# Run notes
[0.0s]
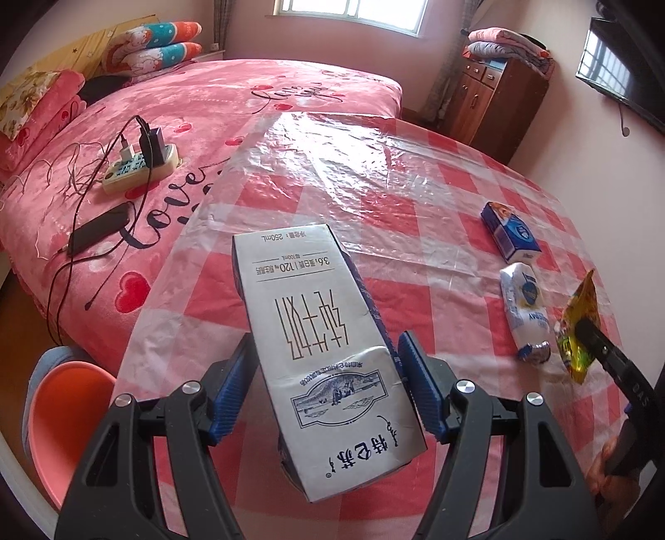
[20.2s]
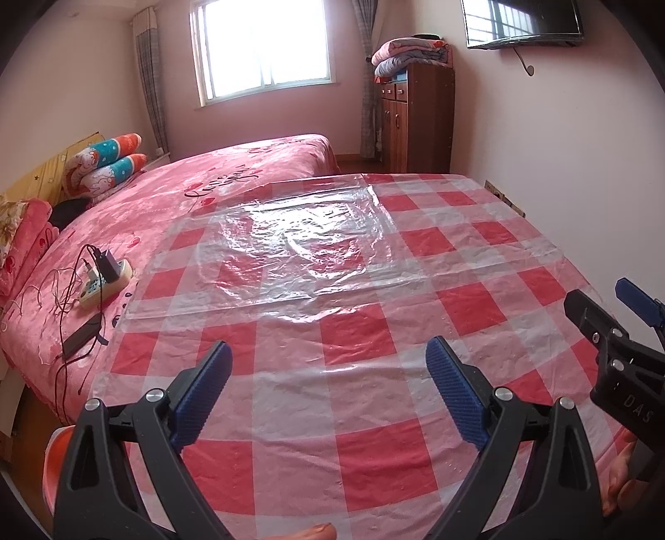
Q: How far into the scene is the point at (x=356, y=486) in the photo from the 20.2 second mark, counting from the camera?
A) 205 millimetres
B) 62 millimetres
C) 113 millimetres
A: C) 113 millimetres
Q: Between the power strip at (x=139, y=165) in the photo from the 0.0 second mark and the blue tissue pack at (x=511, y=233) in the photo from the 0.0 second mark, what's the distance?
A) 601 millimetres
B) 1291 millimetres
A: A) 601 millimetres
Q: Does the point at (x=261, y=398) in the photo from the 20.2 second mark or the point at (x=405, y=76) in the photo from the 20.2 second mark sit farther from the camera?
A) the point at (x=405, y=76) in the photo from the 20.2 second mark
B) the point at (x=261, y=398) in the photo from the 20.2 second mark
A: A) the point at (x=405, y=76) in the photo from the 20.2 second mark
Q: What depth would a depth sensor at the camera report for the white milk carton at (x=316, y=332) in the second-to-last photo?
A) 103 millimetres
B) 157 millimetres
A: A) 103 millimetres
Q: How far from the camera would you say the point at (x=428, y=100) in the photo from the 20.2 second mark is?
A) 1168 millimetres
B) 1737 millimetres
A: A) 1168 millimetres
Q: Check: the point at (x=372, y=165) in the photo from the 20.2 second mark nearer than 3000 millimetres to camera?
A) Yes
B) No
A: A) Yes
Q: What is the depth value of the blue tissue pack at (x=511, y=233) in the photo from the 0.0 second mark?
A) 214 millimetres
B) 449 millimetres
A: A) 214 millimetres
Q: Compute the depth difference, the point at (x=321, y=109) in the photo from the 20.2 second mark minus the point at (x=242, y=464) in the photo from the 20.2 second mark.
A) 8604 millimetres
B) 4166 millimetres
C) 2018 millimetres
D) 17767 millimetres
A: C) 2018 millimetres
